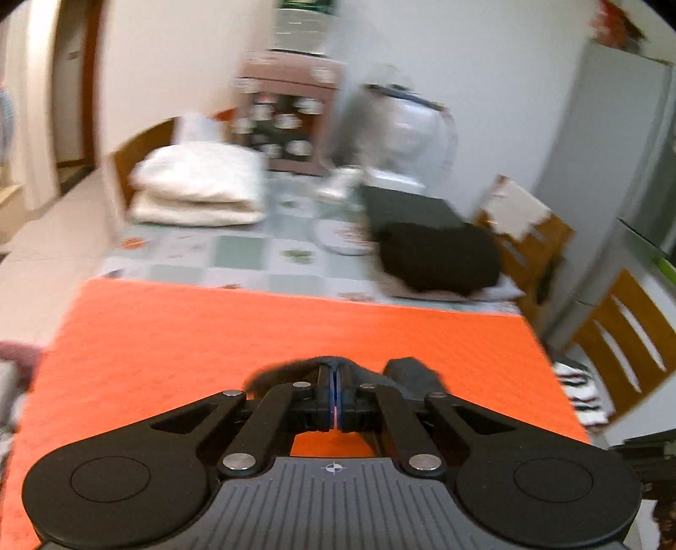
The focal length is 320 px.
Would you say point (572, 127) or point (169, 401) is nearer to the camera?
point (169, 401)

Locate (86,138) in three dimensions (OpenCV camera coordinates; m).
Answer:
(-2.815, -1.782, 2.448)

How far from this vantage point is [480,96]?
95.1cm

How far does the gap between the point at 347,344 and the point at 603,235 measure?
3.867ft

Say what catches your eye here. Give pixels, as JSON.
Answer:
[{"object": "fridge", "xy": [613, 148]}]

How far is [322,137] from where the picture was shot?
2.658ft

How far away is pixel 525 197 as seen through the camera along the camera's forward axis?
1.03 metres

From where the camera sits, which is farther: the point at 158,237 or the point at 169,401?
the point at 158,237

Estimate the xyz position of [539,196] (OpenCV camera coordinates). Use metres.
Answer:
(0.982, -0.468, 1.231)

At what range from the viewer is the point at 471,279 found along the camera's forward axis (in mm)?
508

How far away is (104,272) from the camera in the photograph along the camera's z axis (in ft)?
1.37

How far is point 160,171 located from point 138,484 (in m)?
0.58

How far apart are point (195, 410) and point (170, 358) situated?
30.4cm

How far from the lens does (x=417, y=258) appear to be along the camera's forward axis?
48.4cm

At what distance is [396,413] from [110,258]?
0.55 m

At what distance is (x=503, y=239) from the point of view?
1.13 meters

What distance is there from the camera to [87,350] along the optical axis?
1.011 feet

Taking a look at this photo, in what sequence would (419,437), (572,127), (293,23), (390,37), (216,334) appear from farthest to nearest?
1. (572,127)
2. (390,37)
3. (293,23)
4. (216,334)
5. (419,437)
